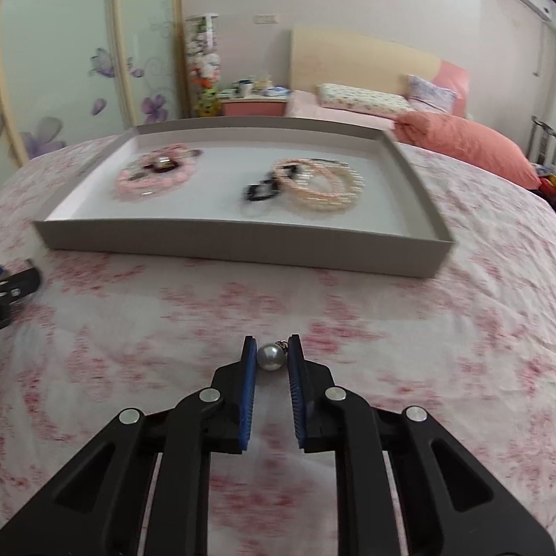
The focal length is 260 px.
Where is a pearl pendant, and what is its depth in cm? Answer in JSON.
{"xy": [270, 357], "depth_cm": 11.9}
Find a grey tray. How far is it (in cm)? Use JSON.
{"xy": [247, 246], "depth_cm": 15.3}
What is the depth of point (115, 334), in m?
0.13
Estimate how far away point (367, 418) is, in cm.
6.1
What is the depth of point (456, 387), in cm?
11.1
